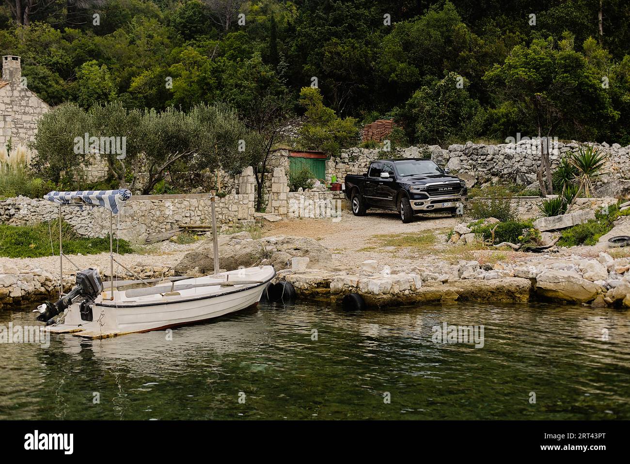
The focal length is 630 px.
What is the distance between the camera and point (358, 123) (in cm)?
3762

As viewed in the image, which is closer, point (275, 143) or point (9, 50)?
point (275, 143)

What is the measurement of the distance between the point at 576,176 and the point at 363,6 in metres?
26.2

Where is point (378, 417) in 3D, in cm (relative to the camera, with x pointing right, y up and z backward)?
(82, -241, -823)

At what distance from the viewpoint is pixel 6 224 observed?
21.3 m

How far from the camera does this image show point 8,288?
53.4 feet

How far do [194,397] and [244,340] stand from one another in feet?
10.9

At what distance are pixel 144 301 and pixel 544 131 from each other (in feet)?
76.2

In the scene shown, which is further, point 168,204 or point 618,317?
point 168,204

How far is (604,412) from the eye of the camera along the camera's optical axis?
26.5ft

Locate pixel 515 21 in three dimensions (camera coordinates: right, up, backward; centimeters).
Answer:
(1322, 1384, -4153)

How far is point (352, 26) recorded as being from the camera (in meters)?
41.1

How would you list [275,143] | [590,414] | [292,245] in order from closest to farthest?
[590,414], [292,245], [275,143]

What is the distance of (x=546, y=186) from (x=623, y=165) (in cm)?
401

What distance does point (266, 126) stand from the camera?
99.9ft

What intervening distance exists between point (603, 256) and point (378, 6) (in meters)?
34.3

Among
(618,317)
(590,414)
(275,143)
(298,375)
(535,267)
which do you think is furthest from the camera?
(275,143)

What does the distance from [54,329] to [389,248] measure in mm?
10037

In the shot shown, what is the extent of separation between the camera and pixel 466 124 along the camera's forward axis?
32.0m

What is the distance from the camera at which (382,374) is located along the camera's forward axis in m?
9.94

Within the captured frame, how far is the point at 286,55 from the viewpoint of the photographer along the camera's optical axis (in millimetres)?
42969

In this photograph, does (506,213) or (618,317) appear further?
(506,213)
